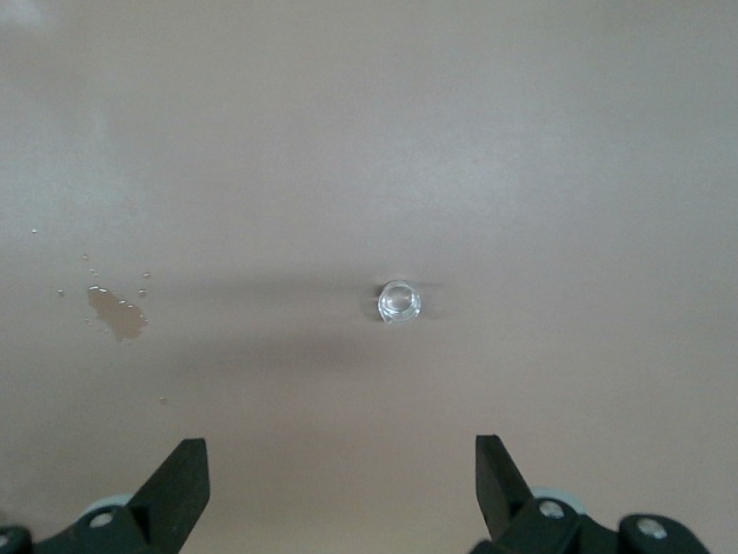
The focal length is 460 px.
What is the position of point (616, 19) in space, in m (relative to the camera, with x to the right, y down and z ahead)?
(0.304, -0.317, 0.552)

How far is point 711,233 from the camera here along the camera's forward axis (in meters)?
0.581

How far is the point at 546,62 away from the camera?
563 mm

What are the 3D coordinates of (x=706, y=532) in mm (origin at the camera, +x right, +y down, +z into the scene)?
(476, 360, 633)

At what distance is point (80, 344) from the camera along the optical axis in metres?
0.634

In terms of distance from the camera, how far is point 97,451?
25.74 inches

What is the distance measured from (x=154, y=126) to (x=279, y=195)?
0.185 meters

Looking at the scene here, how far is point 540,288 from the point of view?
600 mm

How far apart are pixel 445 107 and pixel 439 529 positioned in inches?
23.01

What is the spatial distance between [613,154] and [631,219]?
0.087 m

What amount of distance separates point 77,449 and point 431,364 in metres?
0.524

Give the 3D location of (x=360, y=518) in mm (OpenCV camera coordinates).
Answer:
(-12, 348, 653)

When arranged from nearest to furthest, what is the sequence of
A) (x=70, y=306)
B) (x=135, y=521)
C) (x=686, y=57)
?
1. (x=135, y=521)
2. (x=686, y=57)
3. (x=70, y=306)

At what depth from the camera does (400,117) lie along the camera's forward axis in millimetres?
579

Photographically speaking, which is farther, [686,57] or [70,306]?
[70,306]

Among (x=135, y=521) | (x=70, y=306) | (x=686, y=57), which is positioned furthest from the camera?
(x=70, y=306)

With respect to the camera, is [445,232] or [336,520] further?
[336,520]

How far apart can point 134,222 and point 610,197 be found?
626mm

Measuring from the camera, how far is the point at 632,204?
0.581 m

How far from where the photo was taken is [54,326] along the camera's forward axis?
0.632 meters

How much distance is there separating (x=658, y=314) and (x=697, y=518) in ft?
0.989

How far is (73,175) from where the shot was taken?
604 mm
